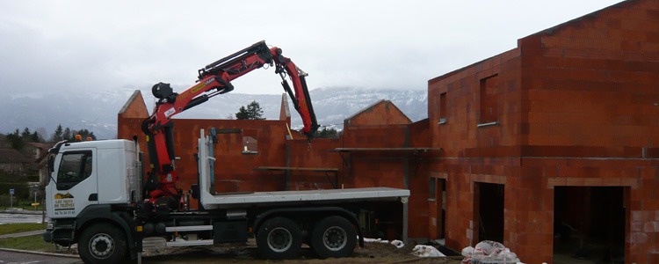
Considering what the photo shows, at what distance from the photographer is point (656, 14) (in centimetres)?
1295

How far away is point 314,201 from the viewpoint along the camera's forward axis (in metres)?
13.2

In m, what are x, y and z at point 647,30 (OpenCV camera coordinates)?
(7.11, -2.27, 12.88)

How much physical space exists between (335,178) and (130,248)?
793cm

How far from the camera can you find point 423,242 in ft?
57.8

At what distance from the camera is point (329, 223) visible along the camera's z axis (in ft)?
43.3

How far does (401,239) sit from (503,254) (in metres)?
4.89

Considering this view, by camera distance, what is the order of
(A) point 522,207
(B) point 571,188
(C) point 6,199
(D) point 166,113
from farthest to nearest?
(C) point 6,199
(B) point 571,188
(D) point 166,113
(A) point 522,207

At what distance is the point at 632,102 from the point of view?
12.7 meters

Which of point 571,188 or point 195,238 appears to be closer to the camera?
point 195,238

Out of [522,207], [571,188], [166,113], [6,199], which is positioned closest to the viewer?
[522,207]

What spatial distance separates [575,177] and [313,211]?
5.80 m

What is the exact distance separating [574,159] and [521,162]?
1172 mm

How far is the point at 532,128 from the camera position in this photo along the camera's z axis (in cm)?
1237

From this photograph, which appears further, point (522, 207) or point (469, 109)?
point (469, 109)

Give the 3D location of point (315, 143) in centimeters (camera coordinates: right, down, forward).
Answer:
(-46, 37, 1941)

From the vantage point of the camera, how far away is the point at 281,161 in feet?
66.3

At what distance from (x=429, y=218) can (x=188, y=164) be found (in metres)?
8.32

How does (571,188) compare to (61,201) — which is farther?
(571,188)

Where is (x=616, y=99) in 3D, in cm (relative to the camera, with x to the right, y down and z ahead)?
(631, -71, 1266)

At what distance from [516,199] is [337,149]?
6486 mm

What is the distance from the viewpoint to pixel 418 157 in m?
17.5

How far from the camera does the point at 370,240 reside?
16.3 meters
